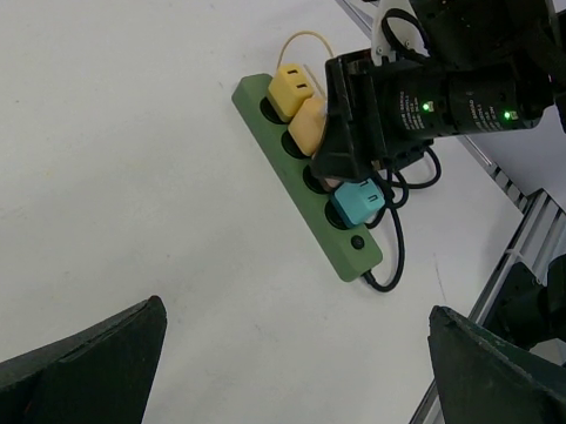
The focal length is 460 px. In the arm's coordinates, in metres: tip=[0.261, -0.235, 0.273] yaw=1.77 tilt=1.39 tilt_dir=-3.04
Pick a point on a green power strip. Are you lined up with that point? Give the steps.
Green power strip: at (351, 249)
Going straight down, the gripper lands at: (149, 420)
Error right in the picture ≈ 0.170 m
Error up in the picture ≈ 0.182 m
Picture right, in the arm's axes = (cos(yaw), sin(yaw)) = (cos(1.77), sin(1.77)) = (-0.198, 0.980)
Picture up, in the arm's axes = (-sin(yaw), cos(yaw)) = (-0.980, -0.198)
Move = error right * picture right + error up * picture up = 0.170 * (-0.198, 0.980) + 0.182 * (-0.980, -0.198) = (-0.212, 0.131) m
Target = tip + move = (0.261, -0.235) + (-0.212, 0.131) = (0.049, -0.104) m
Distance to move = sqrt((-0.212)^2 + 0.131^2) = 0.249 m
Lined up (within 0.02 m)? 0.249 >= 0.02, so no
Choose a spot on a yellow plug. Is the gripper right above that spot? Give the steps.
Yellow plug: at (288, 91)
Going straight down, the gripper lands at: (149, 420)
Error right in the picture ≈ 0.070 m
Error up in the picture ≈ 0.320 m
Picture right, in the arm's axes = (cos(yaw), sin(yaw)) = (cos(1.77), sin(1.77)) = (-0.198, 0.980)
Picture up, in the arm's axes = (-sin(yaw), cos(yaw)) = (-0.980, -0.198)
Move = error right * picture right + error up * picture up = 0.070 * (-0.198, 0.980) + 0.320 * (-0.980, -0.198) = (-0.327, 0.005) m
Target = tip + move = (0.261, -0.235) + (-0.327, 0.005) = (-0.066, -0.230) m
Distance to move = sqrt((-0.327)^2 + 0.005^2) = 0.327 m
Lined up (within 0.02 m)? 0.327 >= 0.02, so no
